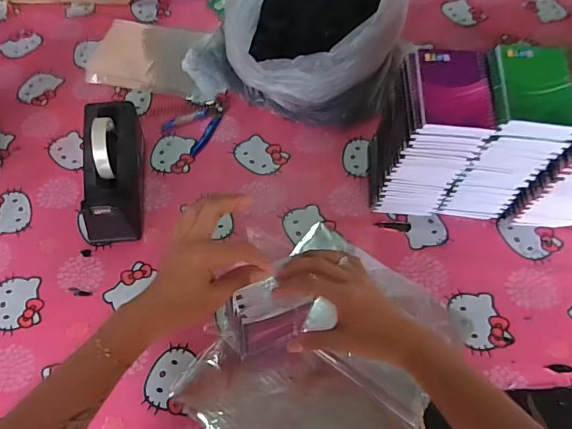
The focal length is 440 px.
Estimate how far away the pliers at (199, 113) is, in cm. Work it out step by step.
Opposite edges: (224, 105), (188, 153)
Real span parallel to the image plane ≈ 10.4 cm
Span in pixels = √((224 - 188)² + (153 - 105)²) = 60 px
Distance = focal length · real span / span in pixels = 440 · 10.4 / 60 = 76.3 cm
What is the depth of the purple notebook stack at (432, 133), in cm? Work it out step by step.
Opposite edges: (463, 50), (401, 215)
Real span parallel to the image plane ≈ 24.3 cm
Span in pixels = √((463 - 401)² + (215 - 50)²) = 176 px
Distance = focal length · real span / span in pixels = 440 · 24.3 / 176 = 60.8 cm
